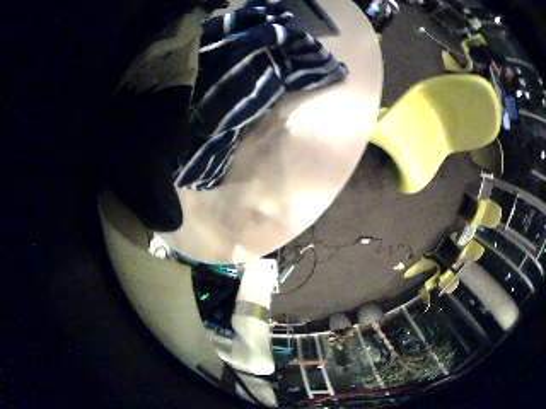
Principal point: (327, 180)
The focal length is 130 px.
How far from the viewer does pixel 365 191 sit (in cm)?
110.9

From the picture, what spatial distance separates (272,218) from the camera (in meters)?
0.222

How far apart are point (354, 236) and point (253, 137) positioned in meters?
1.284

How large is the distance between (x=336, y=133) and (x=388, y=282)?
2.586 metres

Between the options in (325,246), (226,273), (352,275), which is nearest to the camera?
(226,273)

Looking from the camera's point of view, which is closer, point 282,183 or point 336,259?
point 282,183

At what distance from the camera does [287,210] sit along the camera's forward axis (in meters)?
0.223

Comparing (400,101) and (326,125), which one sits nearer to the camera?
(326,125)

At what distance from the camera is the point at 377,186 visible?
3.668 ft

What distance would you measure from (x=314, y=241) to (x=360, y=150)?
1.150 meters

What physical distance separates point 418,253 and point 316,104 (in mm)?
2459

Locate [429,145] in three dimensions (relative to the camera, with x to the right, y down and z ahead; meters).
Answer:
(0.571, -0.194, 0.589)

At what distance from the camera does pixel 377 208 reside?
1.186m

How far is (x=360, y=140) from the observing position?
0.709ft

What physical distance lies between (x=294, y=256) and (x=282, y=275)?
25.36 inches

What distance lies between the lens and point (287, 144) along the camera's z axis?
19.4 cm

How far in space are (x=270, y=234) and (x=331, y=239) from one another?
3.554 ft

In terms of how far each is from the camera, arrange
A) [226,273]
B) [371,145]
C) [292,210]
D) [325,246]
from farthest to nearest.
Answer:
[325,246]
[371,145]
[226,273]
[292,210]

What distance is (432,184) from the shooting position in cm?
126.6

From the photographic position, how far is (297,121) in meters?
0.188

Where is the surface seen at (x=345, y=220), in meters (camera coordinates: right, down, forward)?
(0.165, 0.377, 1.154)

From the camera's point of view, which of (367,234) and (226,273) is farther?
(367,234)

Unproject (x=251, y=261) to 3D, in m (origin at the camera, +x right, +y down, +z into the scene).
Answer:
(-0.224, 0.240, 0.301)
